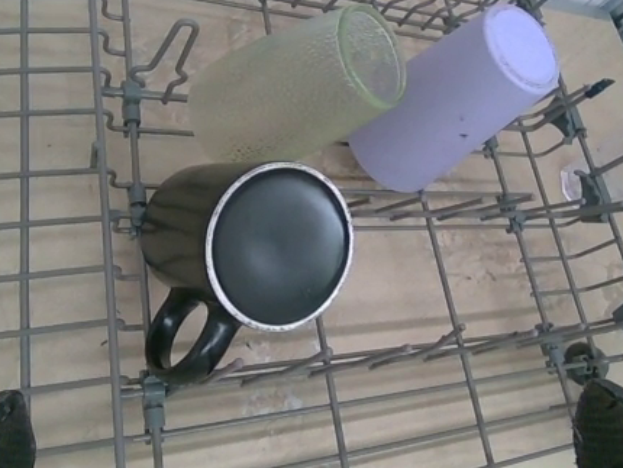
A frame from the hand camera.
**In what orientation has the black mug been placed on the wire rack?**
The black mug is tipped over with its base facing the camera.

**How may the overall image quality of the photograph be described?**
Slightly soft and grainy

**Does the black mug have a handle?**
Yes, it does.

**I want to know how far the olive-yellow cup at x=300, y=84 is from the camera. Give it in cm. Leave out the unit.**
29

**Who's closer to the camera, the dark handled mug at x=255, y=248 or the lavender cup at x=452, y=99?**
dark handled mug

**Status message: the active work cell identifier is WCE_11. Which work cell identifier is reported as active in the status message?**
WCE_11

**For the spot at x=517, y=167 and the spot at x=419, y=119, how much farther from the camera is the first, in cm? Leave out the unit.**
20

